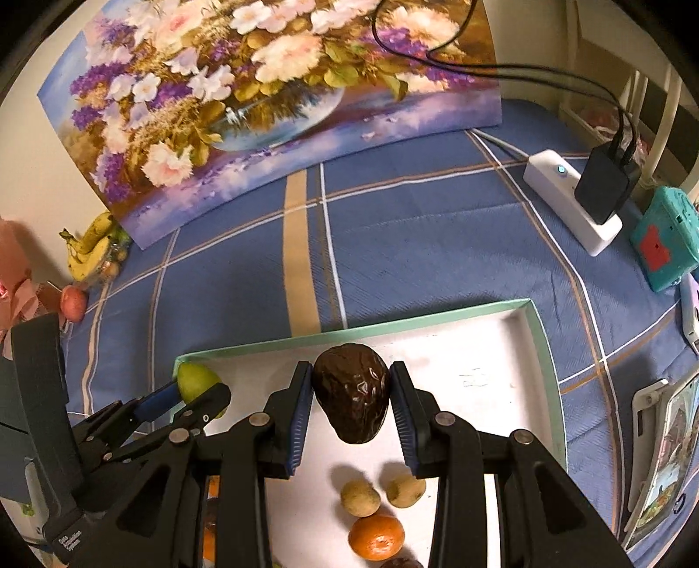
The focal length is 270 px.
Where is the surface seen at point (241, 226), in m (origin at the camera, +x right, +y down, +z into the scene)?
(-0.125, -0.086, 0.288)

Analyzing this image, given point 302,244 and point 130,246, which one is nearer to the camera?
point 302,244

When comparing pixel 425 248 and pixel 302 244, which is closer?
pixel 425 248

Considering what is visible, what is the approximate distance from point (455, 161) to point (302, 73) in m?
0.194

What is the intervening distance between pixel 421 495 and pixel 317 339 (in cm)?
13.4

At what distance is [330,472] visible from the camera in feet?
0.529

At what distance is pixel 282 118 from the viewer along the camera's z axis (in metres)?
0.246

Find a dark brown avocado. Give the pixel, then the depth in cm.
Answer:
(351, 391), 10.0 cm

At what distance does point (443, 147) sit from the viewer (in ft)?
0.859

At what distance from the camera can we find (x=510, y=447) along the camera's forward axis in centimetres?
6.1

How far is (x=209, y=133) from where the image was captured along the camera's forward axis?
24.3cm

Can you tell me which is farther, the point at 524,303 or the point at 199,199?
the point at 199,199

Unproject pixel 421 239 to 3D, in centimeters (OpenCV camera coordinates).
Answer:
(6.2, -5.1, 21.6)

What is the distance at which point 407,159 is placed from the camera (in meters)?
0.265

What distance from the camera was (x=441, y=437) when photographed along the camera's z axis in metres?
0.071

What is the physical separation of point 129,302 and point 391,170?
41.0 centimetres

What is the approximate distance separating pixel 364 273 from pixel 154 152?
1.033ft

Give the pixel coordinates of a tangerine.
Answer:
(376, 536)

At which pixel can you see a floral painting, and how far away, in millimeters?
[261, 96], 221 millimeters

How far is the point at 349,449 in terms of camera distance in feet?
0.543
